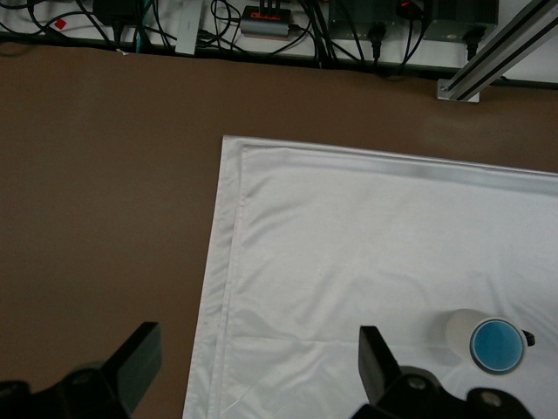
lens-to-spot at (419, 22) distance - 0.665 m
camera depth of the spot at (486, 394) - 0.096 m
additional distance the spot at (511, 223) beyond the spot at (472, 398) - 0.530 m
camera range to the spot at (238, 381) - 0.607 m
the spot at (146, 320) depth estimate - 0.622 m
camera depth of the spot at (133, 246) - 0.635 m
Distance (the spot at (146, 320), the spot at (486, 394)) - 0.627 m
